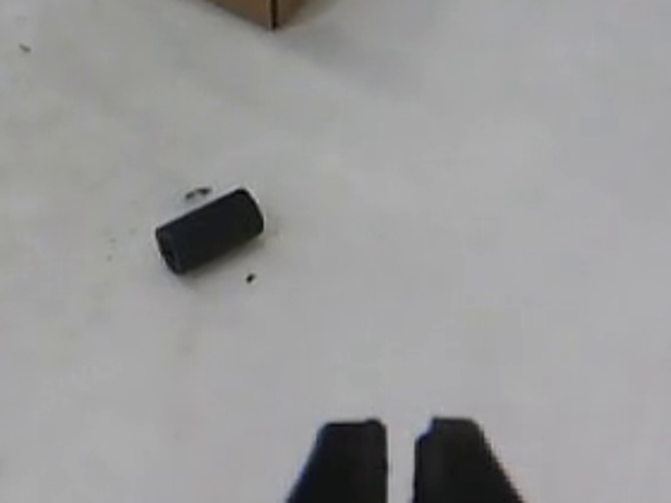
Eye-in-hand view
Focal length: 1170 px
How far does the camera sit from the spot at 439,8?
a: 31.1 centimeters
b: 49.5 centimeters
b
How far does the camera sit from the spot at 56,128?
a: 75.3 centimeters
b: 44.8 centimeters
b
How far does the camera sit from the spot at 418,300?
a: 69.0 centimeters
b: 40.7 centimeters
b
How far does the camera sit from the spot at 415,142?
a: 45.0 centimeters
b: 81.6 centimeters
c: 148.1 centimeters
d: 268.6 centimeters
a
